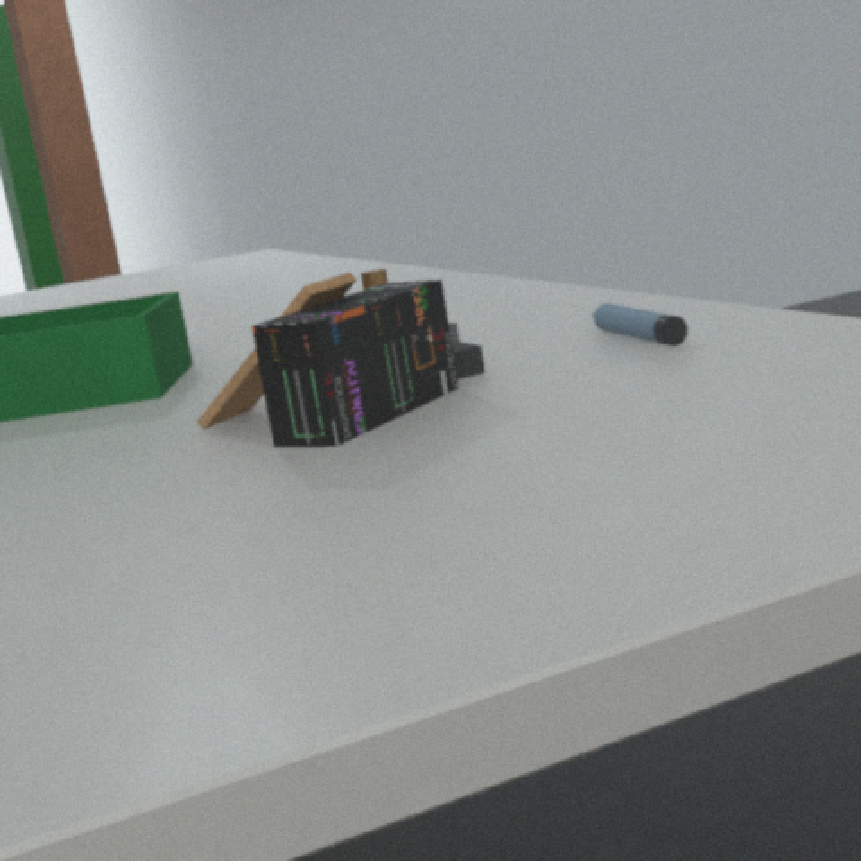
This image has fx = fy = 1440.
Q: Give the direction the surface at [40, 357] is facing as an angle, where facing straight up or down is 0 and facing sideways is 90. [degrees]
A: About 90°
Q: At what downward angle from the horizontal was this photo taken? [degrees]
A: About 12°
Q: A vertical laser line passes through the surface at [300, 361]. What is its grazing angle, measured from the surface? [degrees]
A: About 0°
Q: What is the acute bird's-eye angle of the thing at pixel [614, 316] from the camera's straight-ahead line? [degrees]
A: About 16°
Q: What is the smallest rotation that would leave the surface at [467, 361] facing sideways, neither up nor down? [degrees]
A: About 0°
